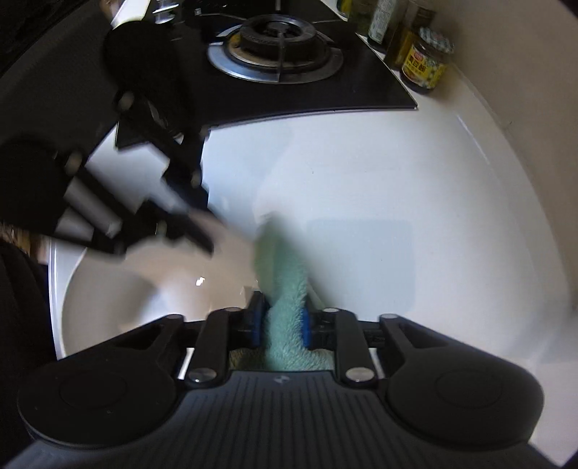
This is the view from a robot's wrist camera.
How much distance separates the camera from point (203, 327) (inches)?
3.3 inches.
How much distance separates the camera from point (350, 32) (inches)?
12.3 inches.
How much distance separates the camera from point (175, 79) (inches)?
4.8 inches.
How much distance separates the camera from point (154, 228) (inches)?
5.3 inches.
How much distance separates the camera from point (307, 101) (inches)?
12.0 inches.
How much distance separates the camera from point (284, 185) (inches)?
10.5 inches.
